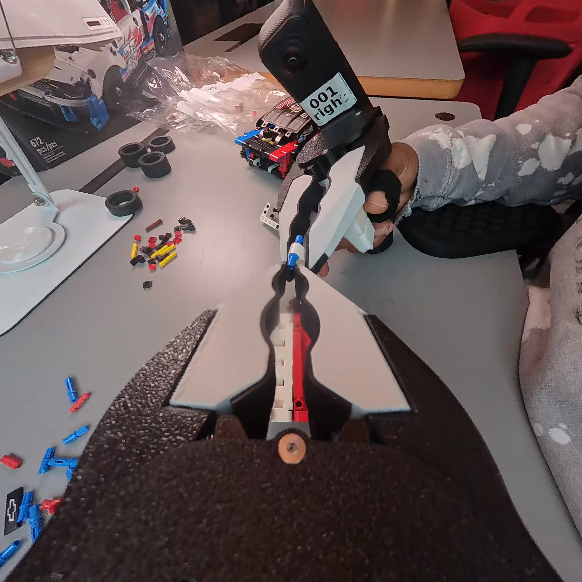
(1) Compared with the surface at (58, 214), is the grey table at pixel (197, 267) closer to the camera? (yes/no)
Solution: yes
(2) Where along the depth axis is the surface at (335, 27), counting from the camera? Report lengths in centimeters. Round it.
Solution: 78
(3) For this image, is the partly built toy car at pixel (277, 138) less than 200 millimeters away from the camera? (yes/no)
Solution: no
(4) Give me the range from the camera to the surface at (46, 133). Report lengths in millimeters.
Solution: 405
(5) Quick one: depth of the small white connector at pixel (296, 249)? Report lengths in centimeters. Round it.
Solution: 15
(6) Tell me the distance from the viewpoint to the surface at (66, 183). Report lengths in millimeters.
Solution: 399
